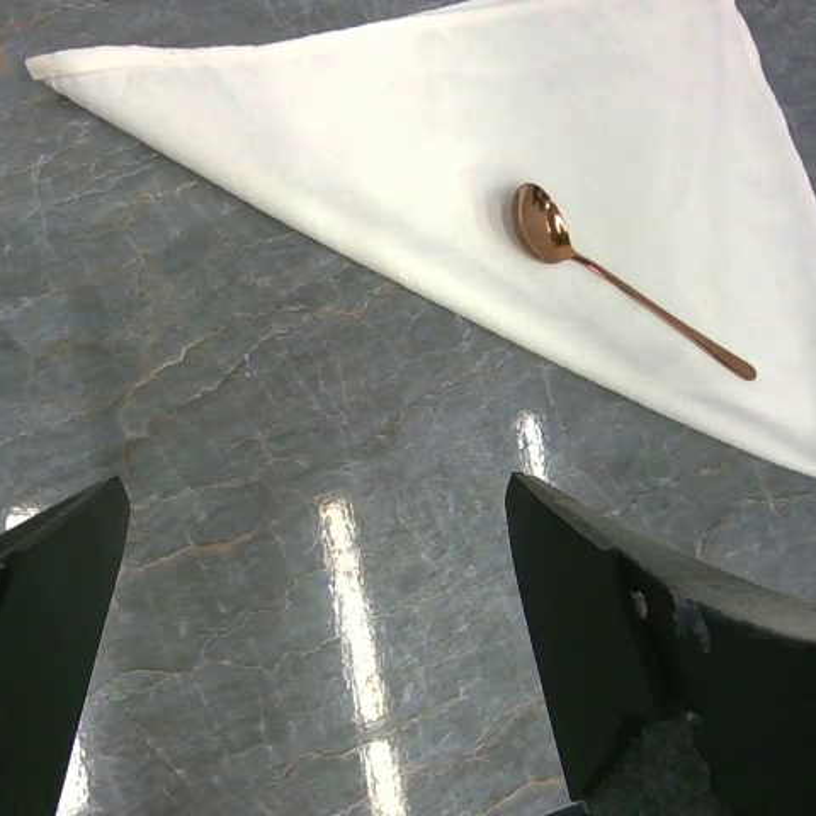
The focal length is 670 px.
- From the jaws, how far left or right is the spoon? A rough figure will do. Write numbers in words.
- Thirteen centimetres right
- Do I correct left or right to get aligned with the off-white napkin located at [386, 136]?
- Right
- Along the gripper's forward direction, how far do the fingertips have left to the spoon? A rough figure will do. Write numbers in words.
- Twenty-four centimetres
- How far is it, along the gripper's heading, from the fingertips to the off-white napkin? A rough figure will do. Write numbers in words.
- Twenty-eight centimetres
